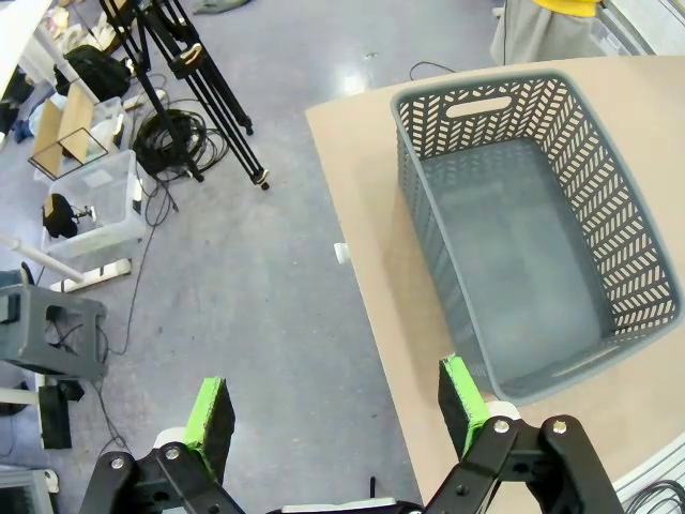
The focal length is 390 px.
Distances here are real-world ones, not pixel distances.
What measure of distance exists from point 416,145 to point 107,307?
1487mm

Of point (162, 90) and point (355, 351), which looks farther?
point (162, 90)

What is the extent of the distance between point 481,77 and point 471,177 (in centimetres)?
13.1

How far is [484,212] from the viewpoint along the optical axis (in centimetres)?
43.6

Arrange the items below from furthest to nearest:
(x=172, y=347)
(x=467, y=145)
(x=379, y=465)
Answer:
(x=172, y=347), (x=379, y=465), (x=467, y=145)

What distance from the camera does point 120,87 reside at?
1.721m

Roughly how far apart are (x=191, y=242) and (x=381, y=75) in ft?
3.651

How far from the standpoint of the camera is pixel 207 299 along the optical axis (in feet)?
4.505

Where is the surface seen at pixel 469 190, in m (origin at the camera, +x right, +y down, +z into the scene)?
(0.154, -0.084, 0.447)

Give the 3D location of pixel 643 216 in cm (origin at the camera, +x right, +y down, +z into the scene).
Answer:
(29.8, -4.2, 29.8)

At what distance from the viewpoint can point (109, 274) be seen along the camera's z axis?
1.414m

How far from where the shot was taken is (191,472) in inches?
3.24

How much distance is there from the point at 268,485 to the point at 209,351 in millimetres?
518

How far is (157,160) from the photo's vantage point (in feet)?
5.158

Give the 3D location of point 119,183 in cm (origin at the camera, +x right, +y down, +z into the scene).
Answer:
(-104.7, -35.7, 158.6)

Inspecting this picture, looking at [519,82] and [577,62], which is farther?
[577,62]

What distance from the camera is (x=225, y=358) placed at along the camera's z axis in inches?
51.03

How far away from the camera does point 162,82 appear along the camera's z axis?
180.7 centimetres

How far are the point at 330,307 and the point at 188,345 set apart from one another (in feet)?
1.785

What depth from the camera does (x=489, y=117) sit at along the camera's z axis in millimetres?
411

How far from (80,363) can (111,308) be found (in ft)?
0.957

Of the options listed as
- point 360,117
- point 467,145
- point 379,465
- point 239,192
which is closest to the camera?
point 467,145

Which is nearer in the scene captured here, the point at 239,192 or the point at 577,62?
the point at 577,62
